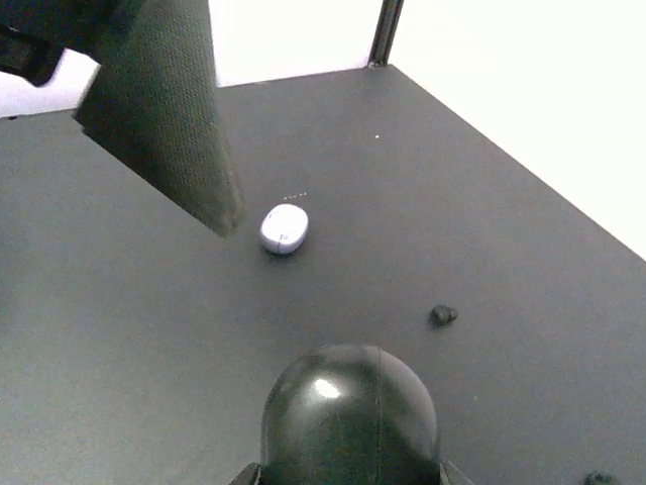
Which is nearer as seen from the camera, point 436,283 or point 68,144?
point 436,283

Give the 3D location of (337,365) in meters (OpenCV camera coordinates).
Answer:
(0.003, 0.027, 0.095)

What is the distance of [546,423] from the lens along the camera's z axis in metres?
0.382

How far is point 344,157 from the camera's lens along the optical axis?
608mm

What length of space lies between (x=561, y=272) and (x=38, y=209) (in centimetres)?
59.1

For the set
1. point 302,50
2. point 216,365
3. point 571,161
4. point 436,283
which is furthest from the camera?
point 302,50

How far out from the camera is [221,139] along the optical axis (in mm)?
141

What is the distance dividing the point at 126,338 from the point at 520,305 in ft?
1.302

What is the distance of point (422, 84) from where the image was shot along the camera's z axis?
0.819m

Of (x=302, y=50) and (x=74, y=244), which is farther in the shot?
(x=302, y=50)

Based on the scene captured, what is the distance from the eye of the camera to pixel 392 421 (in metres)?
0.088

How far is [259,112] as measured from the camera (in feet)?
2.134

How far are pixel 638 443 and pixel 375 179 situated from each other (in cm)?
39.9

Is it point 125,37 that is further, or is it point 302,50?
point 302,50

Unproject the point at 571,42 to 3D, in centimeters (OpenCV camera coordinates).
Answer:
(33.9, -27.1, 57.8)

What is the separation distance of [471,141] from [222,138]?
0.632 metres

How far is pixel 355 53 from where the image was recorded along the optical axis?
2.791 ft

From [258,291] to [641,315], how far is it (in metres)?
0.441

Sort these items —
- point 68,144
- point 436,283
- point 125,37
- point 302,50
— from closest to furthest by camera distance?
point 125,37, point 436,283, point 68,144, point 302,50

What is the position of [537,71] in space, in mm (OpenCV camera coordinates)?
(316, -252, 629)

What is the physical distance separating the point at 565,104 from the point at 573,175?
10.2cm

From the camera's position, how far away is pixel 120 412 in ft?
1.095

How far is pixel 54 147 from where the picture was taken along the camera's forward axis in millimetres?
526
